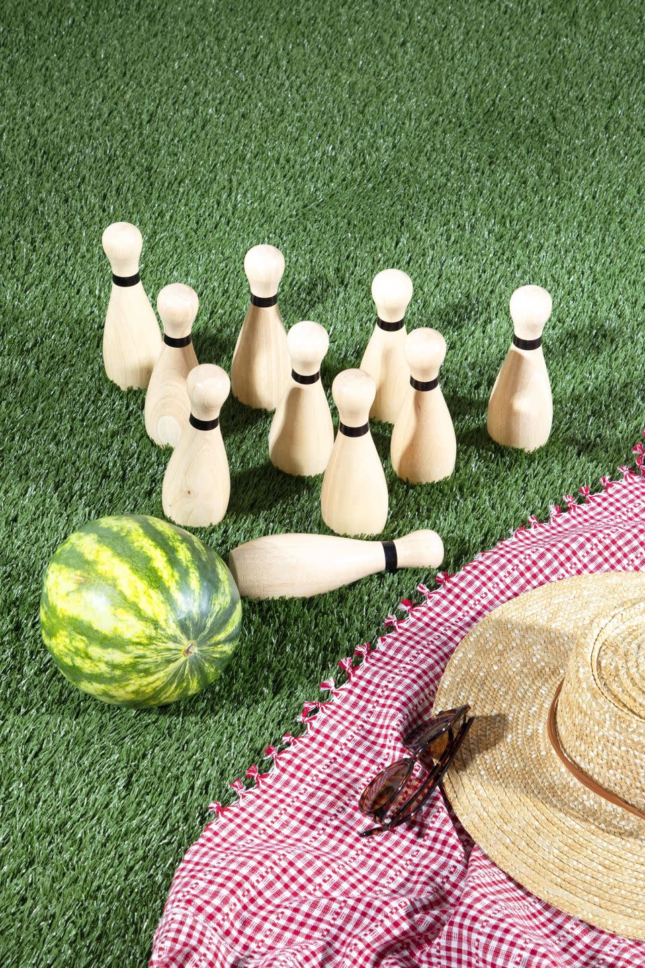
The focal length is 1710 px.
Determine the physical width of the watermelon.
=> 0.17 meters
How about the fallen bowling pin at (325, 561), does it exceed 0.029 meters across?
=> yes
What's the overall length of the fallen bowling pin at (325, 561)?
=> 0.20 meters
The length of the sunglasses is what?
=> 0.14 meters
